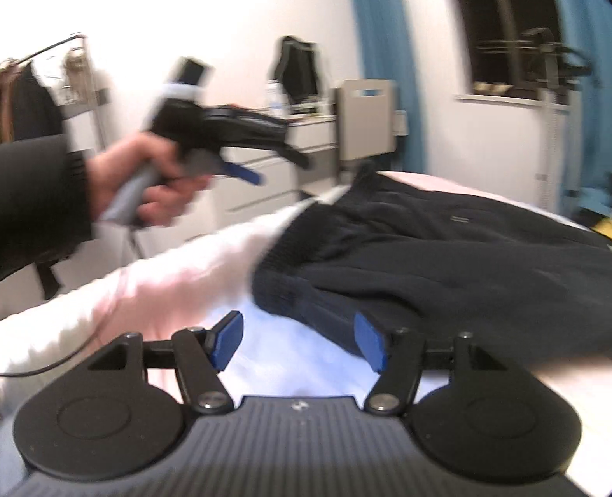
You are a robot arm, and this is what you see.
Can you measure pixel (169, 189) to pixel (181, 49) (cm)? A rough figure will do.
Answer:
146 centimeters
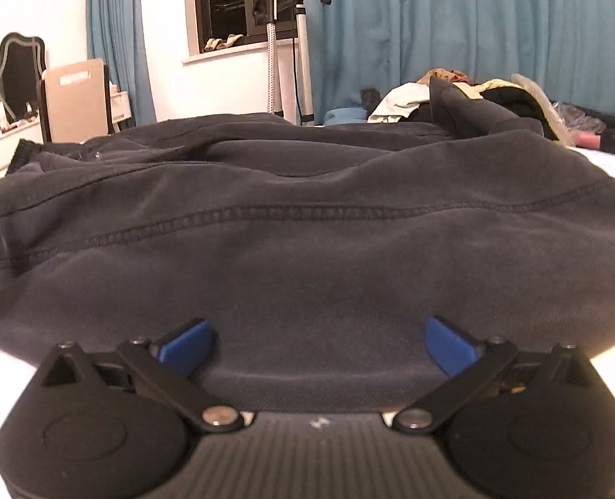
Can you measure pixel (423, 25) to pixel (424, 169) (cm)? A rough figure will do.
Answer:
133 centimeters
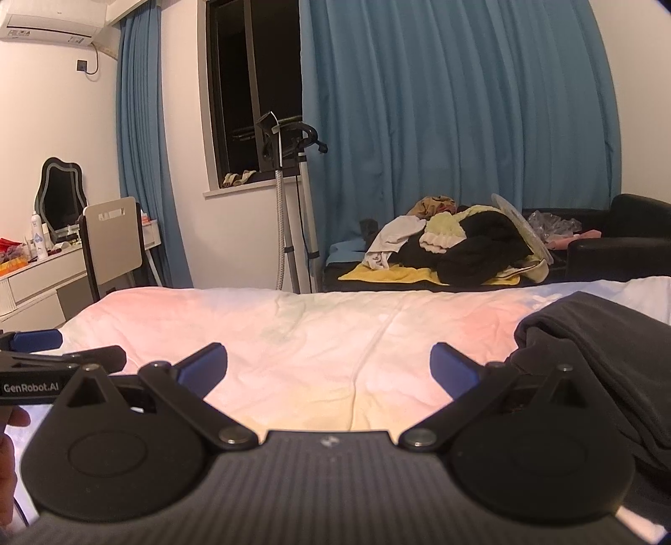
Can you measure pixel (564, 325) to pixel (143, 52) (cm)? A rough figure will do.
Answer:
245 centimeters
